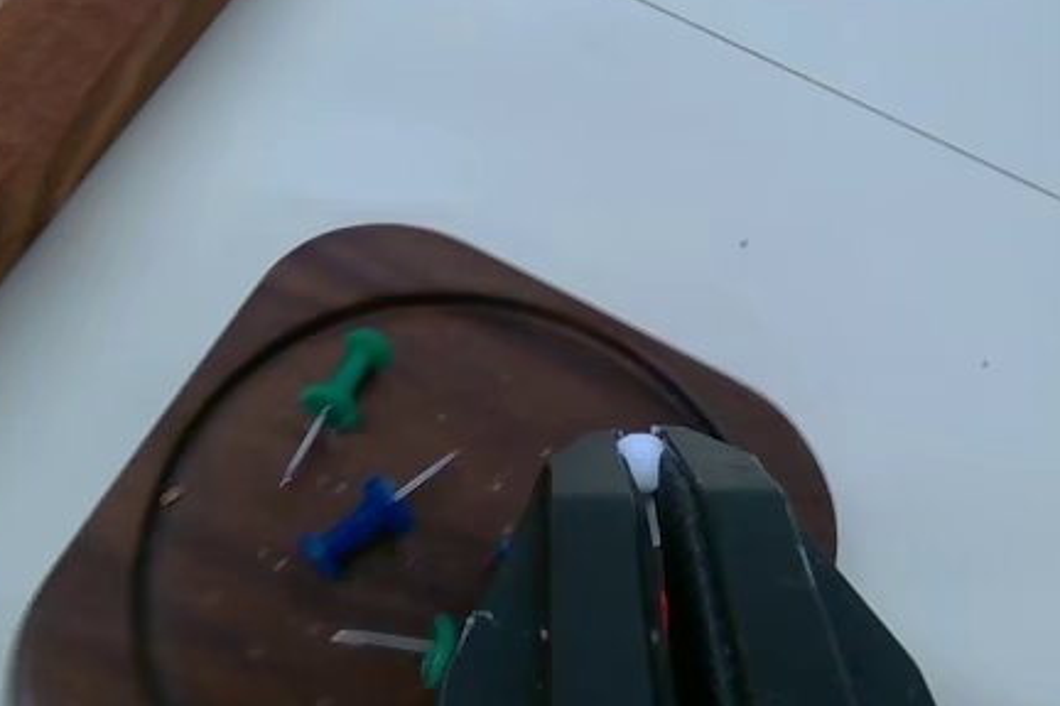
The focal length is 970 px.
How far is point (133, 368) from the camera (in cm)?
13.3
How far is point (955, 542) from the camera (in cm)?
15.9
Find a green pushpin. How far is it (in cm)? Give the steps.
Position in the image: (369, 351)
Edges: (288, 464), (386, 338)
Span in the image = √((386 − 288)² + (464 − 338)²) = 160 px
Real span ≈ 2.2 cm
Depth = focal length × real span / span in the image = 970 × 2.2 / 160 = 13.3 cm
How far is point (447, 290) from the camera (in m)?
0.142
